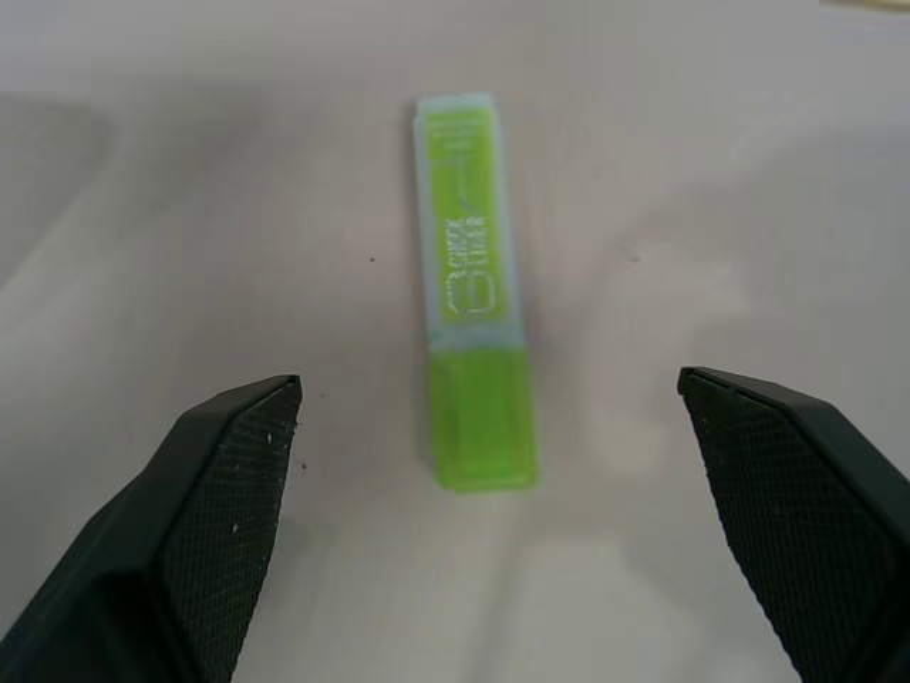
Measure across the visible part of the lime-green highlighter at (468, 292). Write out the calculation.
True span ≈ 2.6 cm
Edges: (425, 295), (517, 289)
Span in pixels = √((517 - 425)² + (295 - 289)²) = 92 px
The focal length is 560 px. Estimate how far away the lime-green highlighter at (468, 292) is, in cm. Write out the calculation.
Depth = focal length · true span / span in pixels = 560 · 2.6 / 92 = 15.8 cm
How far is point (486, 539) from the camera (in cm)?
14.0
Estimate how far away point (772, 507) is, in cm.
7.6
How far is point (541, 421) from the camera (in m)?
0.149
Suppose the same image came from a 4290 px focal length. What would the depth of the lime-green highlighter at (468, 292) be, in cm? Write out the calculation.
Depth = focal length · true span / span in pixels = 4290 · 2.6 / 92 = 121.2 cm
